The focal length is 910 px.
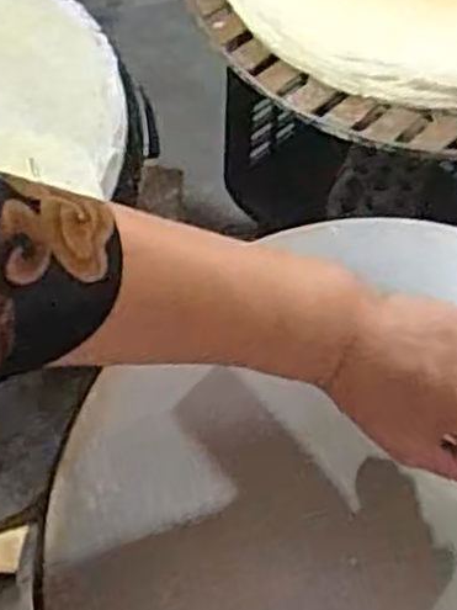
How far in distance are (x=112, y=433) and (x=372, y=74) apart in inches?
11.62

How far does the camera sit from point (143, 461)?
1.679 ft

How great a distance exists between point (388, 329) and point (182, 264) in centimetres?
10.2

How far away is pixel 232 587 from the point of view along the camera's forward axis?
0.48 m

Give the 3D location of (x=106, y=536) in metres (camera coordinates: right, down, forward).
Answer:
(-0.062, 0.117, 0.499)

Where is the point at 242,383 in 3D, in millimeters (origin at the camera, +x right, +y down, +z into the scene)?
(8, 42, 514)

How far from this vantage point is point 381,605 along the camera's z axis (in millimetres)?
470

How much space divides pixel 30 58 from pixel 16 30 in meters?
0.03

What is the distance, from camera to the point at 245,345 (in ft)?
1.40

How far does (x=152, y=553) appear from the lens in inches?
19.38

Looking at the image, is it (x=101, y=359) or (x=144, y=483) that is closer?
(x=101, y=359)

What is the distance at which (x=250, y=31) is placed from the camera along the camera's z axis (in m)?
0.67

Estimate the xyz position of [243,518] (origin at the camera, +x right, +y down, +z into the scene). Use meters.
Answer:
(0.009, 0.109, 0.493)

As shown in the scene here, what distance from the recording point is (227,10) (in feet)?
2.26

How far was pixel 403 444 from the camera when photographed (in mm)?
442

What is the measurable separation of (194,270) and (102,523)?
164 millimetres

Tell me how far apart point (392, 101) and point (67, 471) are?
1.082 ft

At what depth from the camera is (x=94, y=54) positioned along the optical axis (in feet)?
2.08

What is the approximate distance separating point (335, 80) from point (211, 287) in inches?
11.10

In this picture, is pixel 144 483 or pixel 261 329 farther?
pixel 144 483
